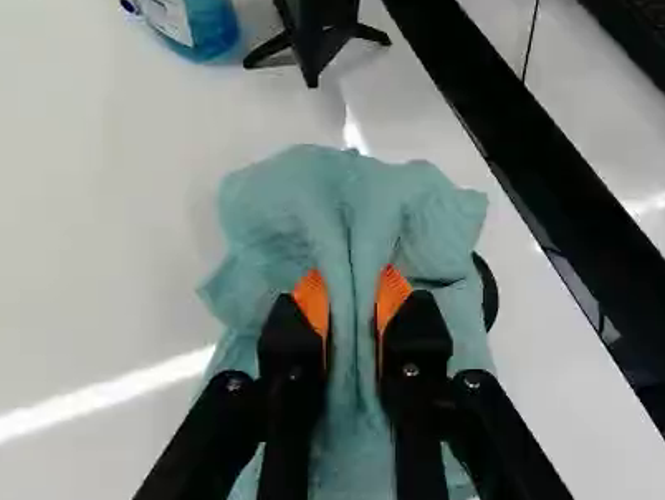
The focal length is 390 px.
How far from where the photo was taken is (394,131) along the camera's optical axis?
0.356 m

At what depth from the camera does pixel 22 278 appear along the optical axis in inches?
11.24

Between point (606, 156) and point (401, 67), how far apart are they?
8.44 inches

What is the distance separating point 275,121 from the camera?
35.4 cm

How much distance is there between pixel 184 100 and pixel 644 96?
18.24 inches

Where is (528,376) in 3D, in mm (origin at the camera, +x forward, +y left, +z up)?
(278, -136, -87)

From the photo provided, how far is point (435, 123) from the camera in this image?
36.3 cm

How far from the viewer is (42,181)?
1.037 feet

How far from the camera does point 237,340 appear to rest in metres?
0.177

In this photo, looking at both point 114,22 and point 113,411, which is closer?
point 113,411

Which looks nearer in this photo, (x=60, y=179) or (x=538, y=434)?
(x=538, y=434)

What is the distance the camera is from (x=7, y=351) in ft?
0.875

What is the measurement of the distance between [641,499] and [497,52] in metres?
0.396

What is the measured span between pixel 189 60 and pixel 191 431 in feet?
1.202

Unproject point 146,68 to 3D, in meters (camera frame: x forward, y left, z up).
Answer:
(0.369, 0.177, 0.173)

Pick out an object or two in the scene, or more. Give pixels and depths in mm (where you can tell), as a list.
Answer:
- green towel (344,199)
- tabletop (22,212): 305 mm

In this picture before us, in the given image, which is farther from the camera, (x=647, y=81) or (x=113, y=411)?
(x=647, y=81)

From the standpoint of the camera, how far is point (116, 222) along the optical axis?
0.306m
